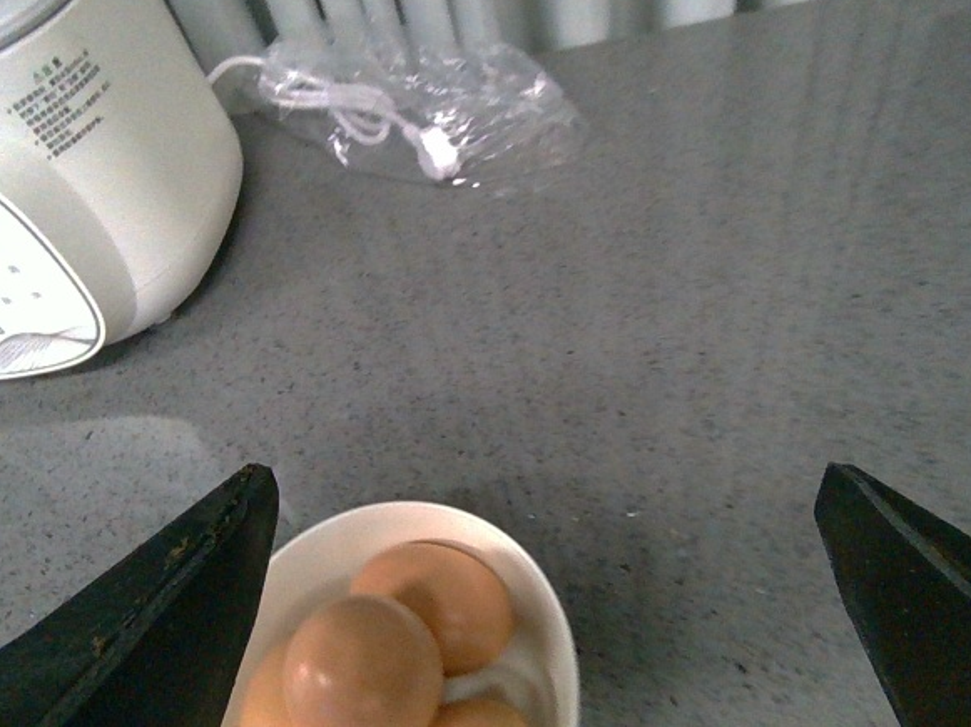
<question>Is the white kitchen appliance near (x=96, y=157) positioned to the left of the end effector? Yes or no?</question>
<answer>Yes</answer>
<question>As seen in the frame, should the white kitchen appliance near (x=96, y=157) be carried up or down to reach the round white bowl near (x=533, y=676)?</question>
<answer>down</answer>
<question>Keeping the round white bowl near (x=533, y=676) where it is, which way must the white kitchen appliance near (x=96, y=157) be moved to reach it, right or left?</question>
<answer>right</answer>
